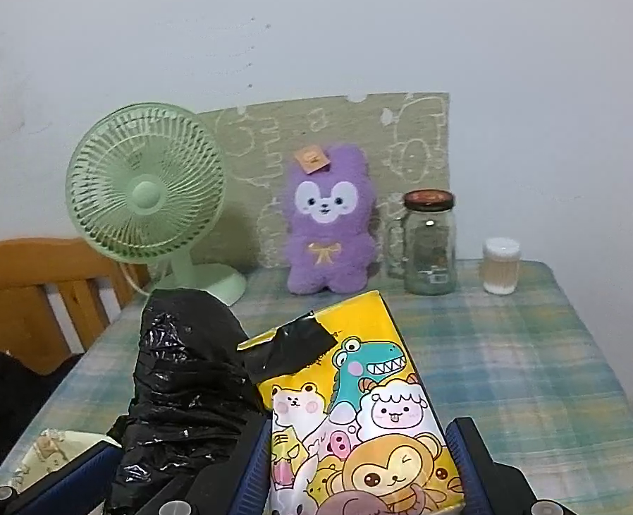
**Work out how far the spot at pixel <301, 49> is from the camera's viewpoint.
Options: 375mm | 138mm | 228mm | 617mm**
617mm

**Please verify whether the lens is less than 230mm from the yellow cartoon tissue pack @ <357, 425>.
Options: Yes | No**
Yes

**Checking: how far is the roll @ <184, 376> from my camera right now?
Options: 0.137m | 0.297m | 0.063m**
0.137m

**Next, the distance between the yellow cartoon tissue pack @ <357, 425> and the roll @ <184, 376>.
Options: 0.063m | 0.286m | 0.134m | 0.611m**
0.063m

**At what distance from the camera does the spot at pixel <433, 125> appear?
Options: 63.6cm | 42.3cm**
63.6cm

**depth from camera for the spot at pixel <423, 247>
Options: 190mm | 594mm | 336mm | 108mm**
594mm

